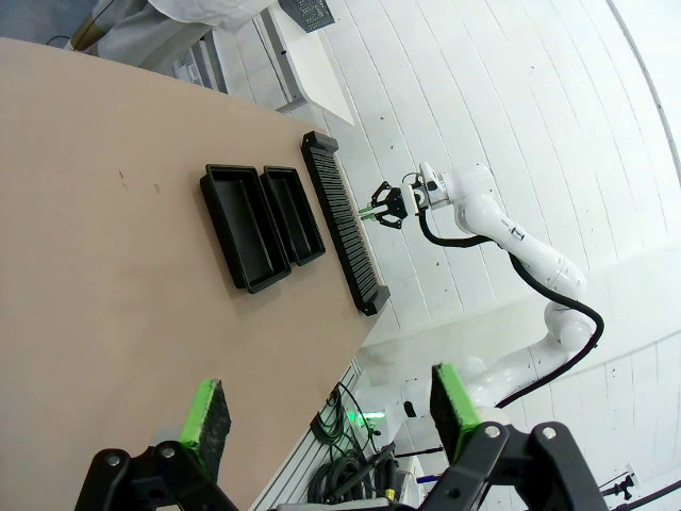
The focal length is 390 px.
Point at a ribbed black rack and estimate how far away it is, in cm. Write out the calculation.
Pixel: (369, 295)
Endpoints: (313, 132), (377, 312)
Size in pixels = √((377 − 313)² + (312 − 132)²) = 191 px
Actual size ≈ 47.1 cm
Distance = focal length × actual size / size in pixels = 390 × 47.1 / 191 = 96.2 cm
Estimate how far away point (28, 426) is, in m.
0.205
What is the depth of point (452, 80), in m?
1.848
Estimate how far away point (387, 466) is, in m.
1.110
